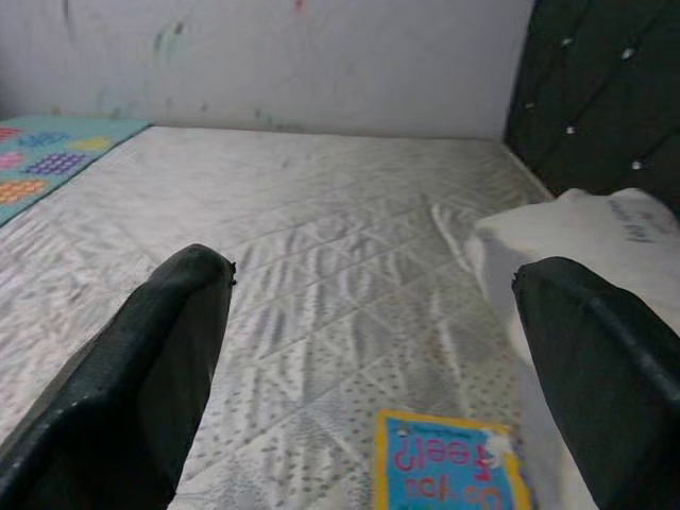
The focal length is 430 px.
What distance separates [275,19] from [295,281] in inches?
38.91

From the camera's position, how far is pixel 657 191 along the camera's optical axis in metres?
0.76

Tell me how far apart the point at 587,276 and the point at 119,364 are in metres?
0.08

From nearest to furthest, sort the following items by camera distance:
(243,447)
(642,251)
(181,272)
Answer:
(181,272)
(243,447)
(642,251)

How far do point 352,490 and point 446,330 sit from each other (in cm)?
30.0

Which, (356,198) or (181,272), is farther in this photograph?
(356,198)

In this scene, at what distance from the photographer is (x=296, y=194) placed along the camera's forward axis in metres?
1.08

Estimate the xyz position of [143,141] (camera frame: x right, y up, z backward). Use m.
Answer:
(-0.622, 0.349, -1.386)

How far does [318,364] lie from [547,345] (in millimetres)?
540

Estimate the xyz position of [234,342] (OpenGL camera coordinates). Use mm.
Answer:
(-154, -133, -637)

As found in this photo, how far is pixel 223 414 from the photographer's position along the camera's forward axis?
20.97 inches

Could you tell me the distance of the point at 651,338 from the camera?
0.07 meters

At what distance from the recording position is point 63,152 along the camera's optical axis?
1.27 metres

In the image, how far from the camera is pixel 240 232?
913 millimetres

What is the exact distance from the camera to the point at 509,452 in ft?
1.67

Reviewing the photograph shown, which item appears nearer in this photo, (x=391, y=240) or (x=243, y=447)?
(x=243, y=447)

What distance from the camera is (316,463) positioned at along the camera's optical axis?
48.3cm

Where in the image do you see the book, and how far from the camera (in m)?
[446, 463], 0.491 m
